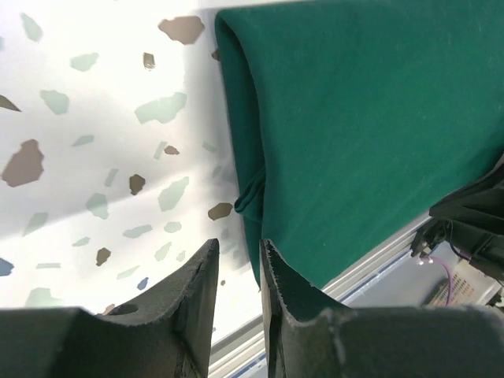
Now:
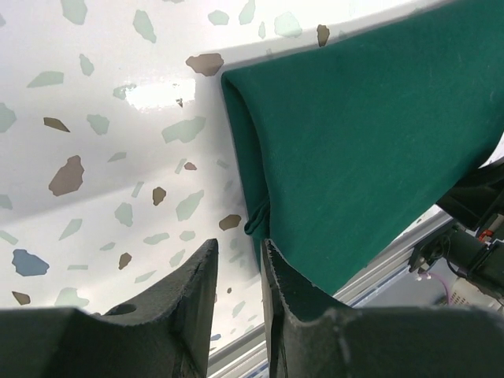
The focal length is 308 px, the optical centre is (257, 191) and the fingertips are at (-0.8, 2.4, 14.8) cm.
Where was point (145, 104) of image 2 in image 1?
[112, 77]
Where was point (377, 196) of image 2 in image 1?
[381, 180]
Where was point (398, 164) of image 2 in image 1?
[404, 145]
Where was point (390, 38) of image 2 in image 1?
out of view
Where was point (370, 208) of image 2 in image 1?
[373, 194]
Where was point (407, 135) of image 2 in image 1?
[418, 110]
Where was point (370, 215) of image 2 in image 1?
[373, 201]
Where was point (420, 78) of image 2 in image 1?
[437, 44]
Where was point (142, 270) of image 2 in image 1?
[125, 266]
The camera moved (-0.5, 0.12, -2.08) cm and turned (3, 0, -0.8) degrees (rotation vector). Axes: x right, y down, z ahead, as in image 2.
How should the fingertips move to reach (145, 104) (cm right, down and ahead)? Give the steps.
In image 1: (112, 77)
Lens distortion: small
With the camera's turn undone = (112, 77) rotated by (-3, 0, 0.8) degrees = (116, 93)
Parallax in x = 116 − 145 = -29 px
Pixels from centre = 116 − 257 = -141 px
Depth = (focal length × move right − pixels from centre × move ahead) ÷ parallax = (308 × (-0.5) − (-141) × (-2.08)) ÷ (-29) = (-154 − 293.28) ÷ (-29) = -447.28 ÷ (-29) = 15.4 cm
Right of the camera = (x − centre x) × depth ÷ focal length = (145 − 257) × 15.4 ÷ 308 = -5.6 cm
Down from the camera = (y − centre y) × depth ÷ focal length = (104 − 191) × 15.4 ÷ 308 = -4.3 cm
Offset = (right, down, depth) − fingertips = (-5.6, -4.3, 15.4) − (-0.8, 2.4, 14.8) = (-4.8, -6.7, 0.6) cm
Is that point where the fingertips would close? no
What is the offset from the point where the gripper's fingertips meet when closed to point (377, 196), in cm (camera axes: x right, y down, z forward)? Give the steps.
In image 1: (381, 180)
Lens distortion: small
With the camera's turn undone = (381, 180) rotated by (-3, 0, 0.8) degrees = (381, 198)
Parallax in x = 381 − 377 = 4 px, too small to triangulate
Estimated depth ≈ 24.3 cm
Right of the camera = (x − centre x) × depth ÷ focal length = (377 − 257) × 24.3 ÷ 308 = 9.5 cm
Down from the camera = (y − centre y) × depth ÷ focal length = (196 − 191) × 24.3 ÷ 308 = 0.4 cm
Offset = (right, down, depth) − fingertips = (9.5, 0.4, 24.3) − (-0.8, 2.4, 14.8) = (10.3, -2.0, 9.5) cm
Is that point where the fingertips would close? no
